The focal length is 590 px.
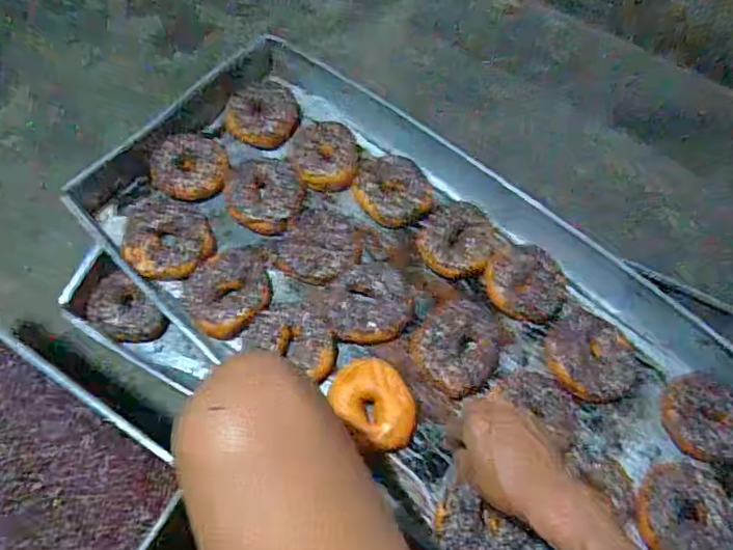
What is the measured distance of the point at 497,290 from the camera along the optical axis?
699mm

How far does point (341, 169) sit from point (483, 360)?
0.990 ft

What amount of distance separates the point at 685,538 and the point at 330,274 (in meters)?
0.467

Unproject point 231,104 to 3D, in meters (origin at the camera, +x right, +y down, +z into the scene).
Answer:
(-0.187, -0.236, 0.815)

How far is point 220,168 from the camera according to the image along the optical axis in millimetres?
768

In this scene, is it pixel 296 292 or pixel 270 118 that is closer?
pixel 296 292

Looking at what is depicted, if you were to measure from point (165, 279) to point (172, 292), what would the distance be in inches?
0.74

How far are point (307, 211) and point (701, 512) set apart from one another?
1.810ft

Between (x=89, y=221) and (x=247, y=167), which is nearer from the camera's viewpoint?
(x=89, y=221)

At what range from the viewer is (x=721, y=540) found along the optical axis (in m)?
0.588

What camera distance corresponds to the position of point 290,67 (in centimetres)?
87.5

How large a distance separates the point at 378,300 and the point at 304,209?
0.521ft

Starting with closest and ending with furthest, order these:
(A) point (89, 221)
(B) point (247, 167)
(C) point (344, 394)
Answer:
(C) point (344, 394), (A) point (89, 221), (B) point (247, 167)

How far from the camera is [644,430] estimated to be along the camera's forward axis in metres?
0.671

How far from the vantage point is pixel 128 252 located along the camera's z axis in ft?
2.342

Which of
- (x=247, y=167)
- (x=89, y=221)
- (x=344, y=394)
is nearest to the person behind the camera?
(x=344, y=394)

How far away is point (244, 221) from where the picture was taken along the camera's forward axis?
74.4 cm

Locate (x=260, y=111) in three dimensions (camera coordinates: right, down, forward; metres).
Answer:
(-0.146, -0.225, 0.810)

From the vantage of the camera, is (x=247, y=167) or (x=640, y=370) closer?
(x=640, y=370)

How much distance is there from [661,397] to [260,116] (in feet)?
2.016

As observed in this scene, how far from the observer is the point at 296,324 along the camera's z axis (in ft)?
2.214

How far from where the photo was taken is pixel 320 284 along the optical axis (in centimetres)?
69.4

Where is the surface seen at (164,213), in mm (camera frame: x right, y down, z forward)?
(-253, -77, 738)
